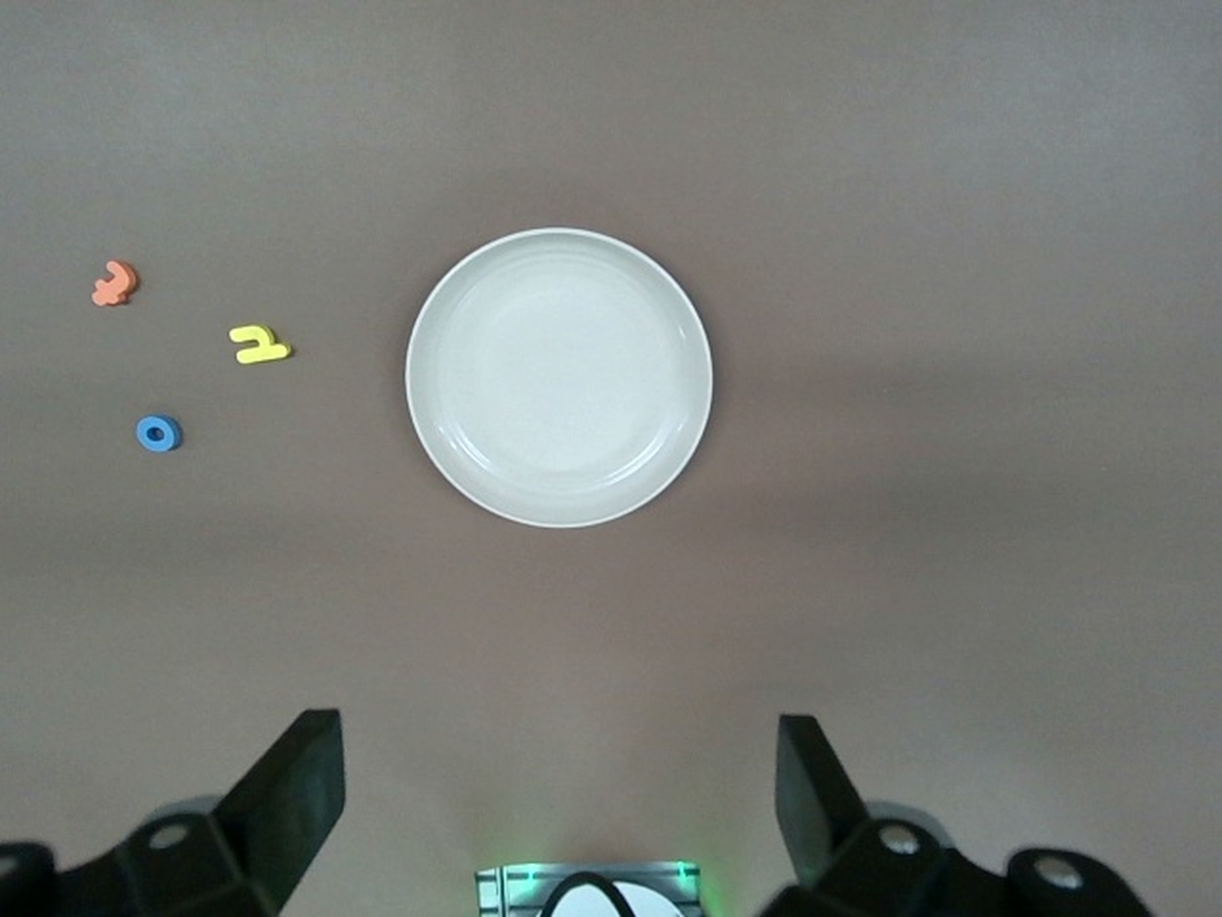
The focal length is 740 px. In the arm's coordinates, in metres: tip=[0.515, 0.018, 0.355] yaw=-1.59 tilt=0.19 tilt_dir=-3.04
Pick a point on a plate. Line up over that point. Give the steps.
Plate: at (562, 363)
Spot straight below the gripper: (581, 393)
Offset right in the picture ≈ -0.011 m
Offset up in the picture ≈ 0.021 m
Picture right, in the arm's axes = (cos(yaw), sin(yaw)) = (cos(-1.59), sin(-1.59)) = (-0.019, -1.000)
Picture up, in the arm's axes = (-sin(yaw), cos(yaw)) = (1.000, -0.019)
Move = offset right * picture right + offset up * picture up = -0.011 * (-0.019, -1.000) + 0.021 * (1.000, -0.019) = (0.021, 0.011) m
Goal = tip + move = (0.515, 0.018) + (0.021, 0.011) = (0.536, 0.029) m
Length of the move = sqrt(0.021^2 + 0.011^2) = 0.024 m
Lined up before the move (within 0.02 m)? 0.024 >= 0.02, so no
